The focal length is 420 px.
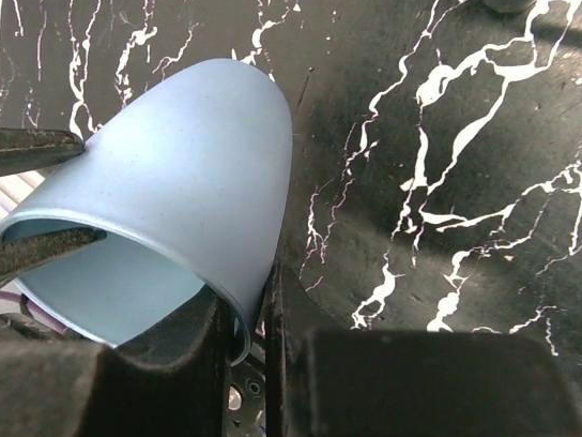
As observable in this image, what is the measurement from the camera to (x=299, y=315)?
93 mm

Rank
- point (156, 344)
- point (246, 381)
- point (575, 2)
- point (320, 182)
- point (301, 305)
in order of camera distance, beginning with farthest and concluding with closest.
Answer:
point (246, 381)
point (320, 182)
point (575, 2)
point (301, 305)
point (156, 344)

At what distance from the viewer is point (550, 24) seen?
177 millimetres

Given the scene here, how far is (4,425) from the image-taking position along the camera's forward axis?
2.8cm

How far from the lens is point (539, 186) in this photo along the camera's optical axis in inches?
7.53

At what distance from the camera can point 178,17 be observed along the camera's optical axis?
10.33 inches

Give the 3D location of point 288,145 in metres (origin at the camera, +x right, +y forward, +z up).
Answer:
(-0.001, 0.160, 0.028)

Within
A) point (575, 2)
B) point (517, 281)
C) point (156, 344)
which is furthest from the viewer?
point (517, 281)

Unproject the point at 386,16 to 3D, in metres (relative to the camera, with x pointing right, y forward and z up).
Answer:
(0.046, 0.206, 0.098)

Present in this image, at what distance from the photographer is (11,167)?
0.343 ft

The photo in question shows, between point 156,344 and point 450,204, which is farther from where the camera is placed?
point 450,204

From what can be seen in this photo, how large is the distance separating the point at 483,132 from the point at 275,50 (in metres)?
0.118

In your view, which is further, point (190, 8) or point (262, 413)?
point (262, 413)

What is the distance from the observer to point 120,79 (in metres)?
0.296

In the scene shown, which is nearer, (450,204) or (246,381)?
(450,204)

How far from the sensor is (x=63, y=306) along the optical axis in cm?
13.6

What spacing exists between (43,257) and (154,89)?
73mm

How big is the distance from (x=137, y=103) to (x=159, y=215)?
0.056 metres

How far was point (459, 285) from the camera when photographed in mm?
217

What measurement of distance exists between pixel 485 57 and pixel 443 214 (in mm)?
75

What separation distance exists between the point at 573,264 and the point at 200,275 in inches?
6.90

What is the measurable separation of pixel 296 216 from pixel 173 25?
0.145m

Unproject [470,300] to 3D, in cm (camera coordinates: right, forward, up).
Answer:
(9.1, 21.6, -4.2)
